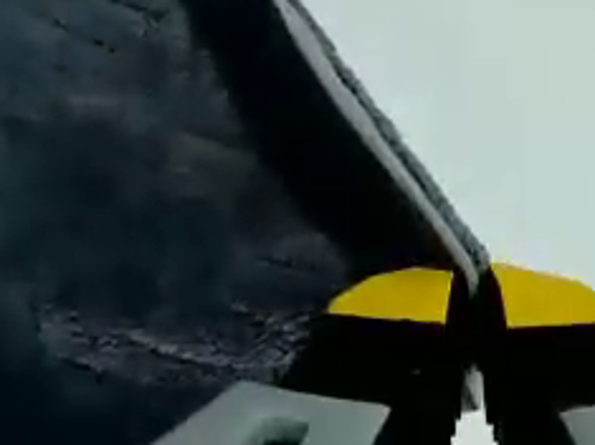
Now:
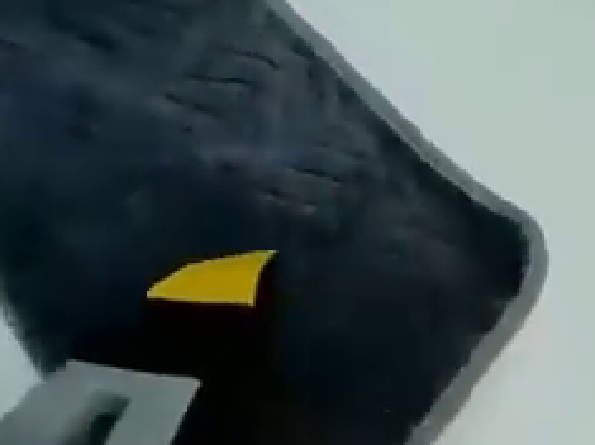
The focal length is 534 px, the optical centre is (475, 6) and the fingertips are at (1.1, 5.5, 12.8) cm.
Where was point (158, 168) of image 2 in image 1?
[13, 112]
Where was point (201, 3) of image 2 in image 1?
out of view
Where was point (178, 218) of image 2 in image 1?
[30, 178]
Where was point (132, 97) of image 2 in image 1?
[11, 19]
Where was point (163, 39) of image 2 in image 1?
out of view
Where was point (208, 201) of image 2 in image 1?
[66, 162]
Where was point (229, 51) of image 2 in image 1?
out of view
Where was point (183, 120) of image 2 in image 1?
[62, 54]
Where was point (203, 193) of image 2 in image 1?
[61, 151]
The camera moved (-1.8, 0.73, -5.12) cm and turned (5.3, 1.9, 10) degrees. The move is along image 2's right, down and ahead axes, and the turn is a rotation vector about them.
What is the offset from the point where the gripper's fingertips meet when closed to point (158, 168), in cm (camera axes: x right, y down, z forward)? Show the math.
Same point in image 1: (13, 112)
Lens distortion: too large to triangulate
Depth ≈ 15.4 cm
Right of the camera ≈ -10.9 cm
Down from the camera ≈ 5.6 cm
Offset = (right, down, depth) - fingertips = (-10.9, 5.6, 15.4) - (1.1, 5.5, 12.8) = (-12.0, 0.1, 2.6) cm
Between the fingers? no
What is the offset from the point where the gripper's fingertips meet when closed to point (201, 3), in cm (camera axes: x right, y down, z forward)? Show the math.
Same point in image 1: out of view, so can't triangulate
Depth ≈ 21.8 cm
Right of the camera ≈ -12.3 cm
Down from the camera ≈ -0.1 cm
Offset = (right, down, depth) - fingertips = (-12.3, -0.1, 21.8) - (1.1, 5.5, 12.8) = (-13.4, -5.6, 9.0) cm
Between the fingers? no
